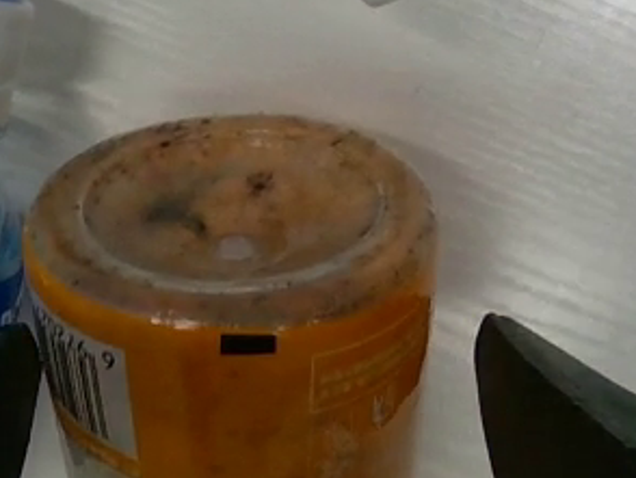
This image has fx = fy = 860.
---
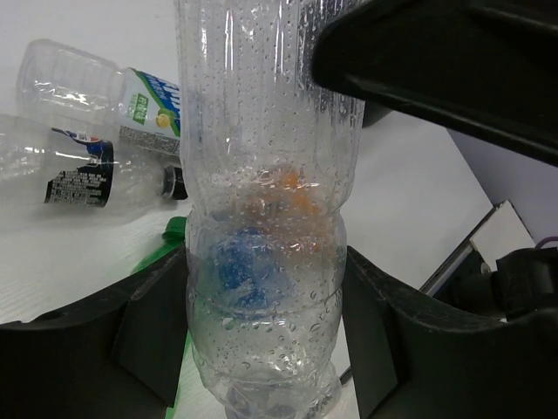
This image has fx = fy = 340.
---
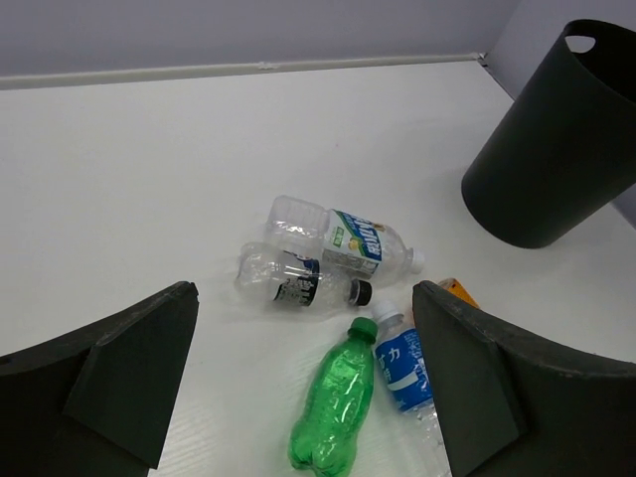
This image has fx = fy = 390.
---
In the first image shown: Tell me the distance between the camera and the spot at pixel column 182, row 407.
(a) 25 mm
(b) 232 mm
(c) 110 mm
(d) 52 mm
c

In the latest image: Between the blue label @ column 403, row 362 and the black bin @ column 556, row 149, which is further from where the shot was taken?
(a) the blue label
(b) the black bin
b

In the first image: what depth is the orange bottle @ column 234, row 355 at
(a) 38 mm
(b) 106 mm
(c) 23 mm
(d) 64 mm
b

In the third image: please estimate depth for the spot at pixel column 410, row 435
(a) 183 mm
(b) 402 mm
b

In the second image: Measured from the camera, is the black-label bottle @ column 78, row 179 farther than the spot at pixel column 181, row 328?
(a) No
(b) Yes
b

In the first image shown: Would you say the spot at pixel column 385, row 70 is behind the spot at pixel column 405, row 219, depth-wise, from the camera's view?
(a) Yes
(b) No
a

